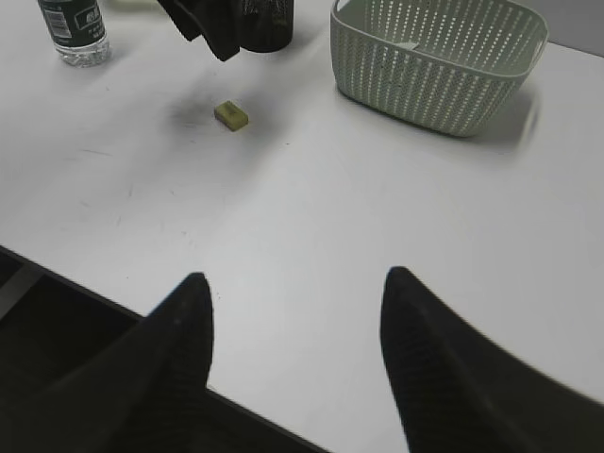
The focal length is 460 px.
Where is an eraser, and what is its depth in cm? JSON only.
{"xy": [230, 114], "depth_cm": 48.2}
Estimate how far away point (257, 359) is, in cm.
33.8
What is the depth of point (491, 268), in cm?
39.2
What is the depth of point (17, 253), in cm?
38.4
